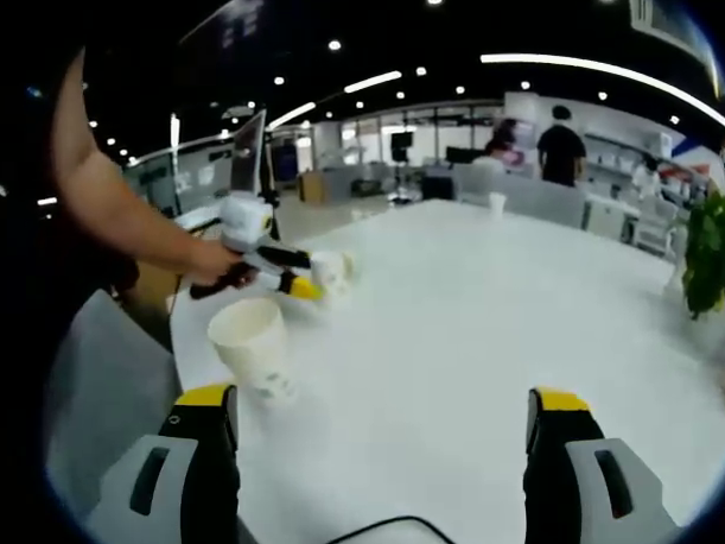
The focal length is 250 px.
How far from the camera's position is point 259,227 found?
0.349 meters

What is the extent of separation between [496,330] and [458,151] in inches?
228.09

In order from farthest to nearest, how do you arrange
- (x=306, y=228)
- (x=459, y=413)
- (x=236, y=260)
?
1. (x=306, y=228)
2. (x=236, y=260)
3. (x=459, y=413)

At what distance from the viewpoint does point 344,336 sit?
0.340m

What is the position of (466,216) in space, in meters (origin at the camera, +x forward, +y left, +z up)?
(0.905, -0.406, 0.219)

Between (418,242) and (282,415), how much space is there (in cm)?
54.0

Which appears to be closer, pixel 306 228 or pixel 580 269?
pixel 580 269

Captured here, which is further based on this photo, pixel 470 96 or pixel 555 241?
pixel 470 96

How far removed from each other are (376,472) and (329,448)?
0.050 metres

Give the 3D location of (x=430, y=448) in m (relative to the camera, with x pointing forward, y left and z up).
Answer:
(0.178, -0.058, -0.158)

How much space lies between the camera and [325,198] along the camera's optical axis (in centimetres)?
527.2

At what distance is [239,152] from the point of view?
2.315 ft

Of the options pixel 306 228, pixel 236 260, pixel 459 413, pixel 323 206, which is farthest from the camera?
pixel 323 206

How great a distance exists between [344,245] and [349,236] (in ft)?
0.244

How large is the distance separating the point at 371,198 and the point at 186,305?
5.653 m

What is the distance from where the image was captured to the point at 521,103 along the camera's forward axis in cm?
354.8

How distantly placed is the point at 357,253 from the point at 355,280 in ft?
0.486

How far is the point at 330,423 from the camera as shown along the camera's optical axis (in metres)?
0.214

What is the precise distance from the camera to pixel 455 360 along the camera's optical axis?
27.4 centimetres

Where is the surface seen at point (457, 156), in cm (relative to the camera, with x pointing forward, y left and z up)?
(496.8, -210.9, 265.4)

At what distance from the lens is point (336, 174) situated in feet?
17.471

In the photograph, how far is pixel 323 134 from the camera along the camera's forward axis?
5800mm

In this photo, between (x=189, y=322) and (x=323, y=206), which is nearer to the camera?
(x=189, y=322)
